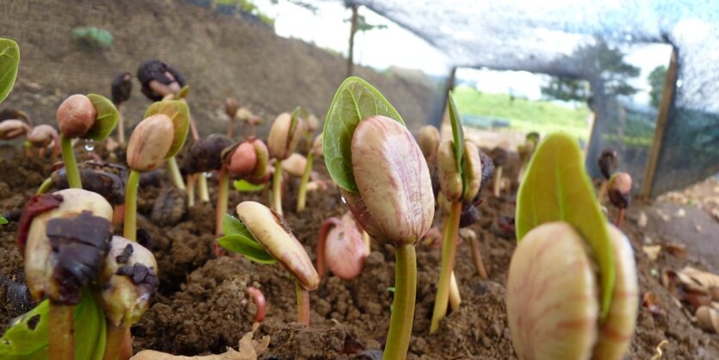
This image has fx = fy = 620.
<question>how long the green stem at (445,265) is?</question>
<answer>4.4 centimeters</answer>
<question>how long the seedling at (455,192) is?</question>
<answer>7.1 centimeters</answer>
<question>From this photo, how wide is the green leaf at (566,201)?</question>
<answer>1.5 centimeters</answer>
